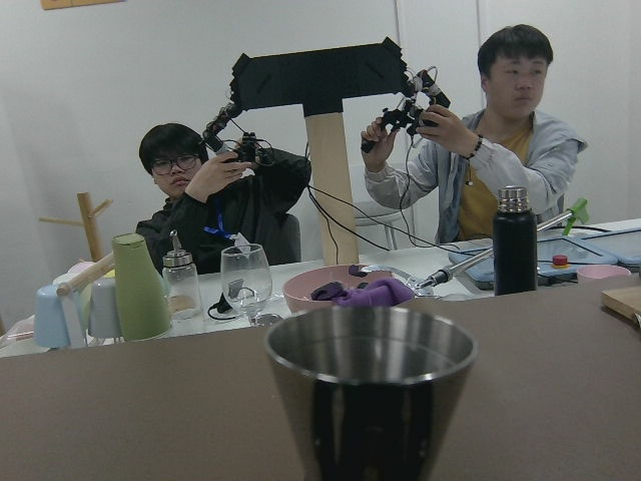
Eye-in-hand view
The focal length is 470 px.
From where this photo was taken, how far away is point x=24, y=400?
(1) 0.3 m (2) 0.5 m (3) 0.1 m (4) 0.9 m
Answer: 2
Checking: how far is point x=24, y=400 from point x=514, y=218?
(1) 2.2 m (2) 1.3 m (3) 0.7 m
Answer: 3
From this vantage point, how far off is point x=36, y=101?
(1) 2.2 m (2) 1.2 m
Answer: 1
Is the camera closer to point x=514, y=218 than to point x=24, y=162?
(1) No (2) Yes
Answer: 2
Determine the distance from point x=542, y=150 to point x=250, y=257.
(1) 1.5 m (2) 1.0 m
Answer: 2
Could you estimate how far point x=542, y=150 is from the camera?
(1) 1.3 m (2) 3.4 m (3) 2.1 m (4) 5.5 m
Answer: 1
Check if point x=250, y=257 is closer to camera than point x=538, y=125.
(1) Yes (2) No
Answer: 1
